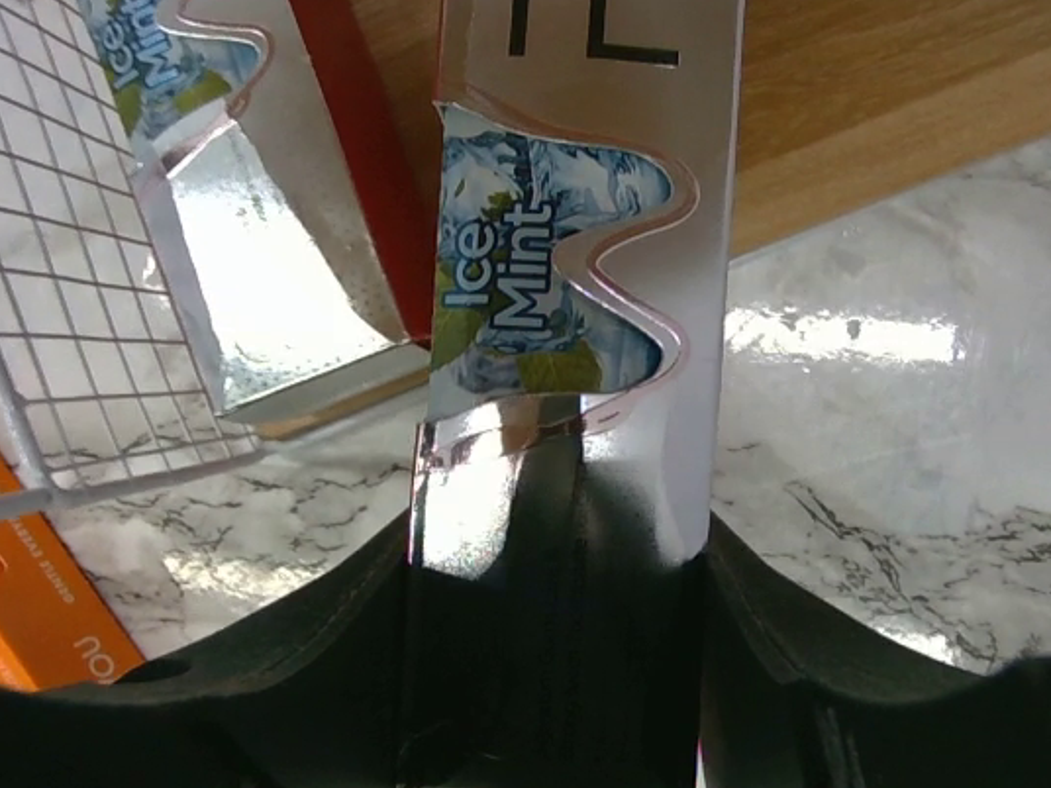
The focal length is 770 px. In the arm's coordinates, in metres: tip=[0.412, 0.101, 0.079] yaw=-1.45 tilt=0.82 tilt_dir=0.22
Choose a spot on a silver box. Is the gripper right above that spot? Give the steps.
Silver box: pixel (587, 242)
Going straight down, the gripper lands at: (558, 515)
Error right in the picture: about 0.010 m
Error up in the picture: about 0.047 m
Picture right, in the arm's axes = (cos(yaw), sin(yaw)) = (cos(-1.45), sin(-1.45)) = (0.121, -0.993)
Picture up, in the arm's axes = (-sin(yaw), cos(yaw)) = (0.993, 0.121)
Move = error right * picture right + error up * picture up = 0.010 * (0.121, -0.993) + 0.047 * (0.993, 0.121) = (0.048, -0.004) m
Target = tip + move = (0.412, 0.101) + (0.048, -0.004) = (0.460, 0.097) m
Distance to move = sqrt(0.048^2 + (-0.004)^2) = 0.048 m
Lined up (within 0.02 m)? 0.048 >= 0.02, so no
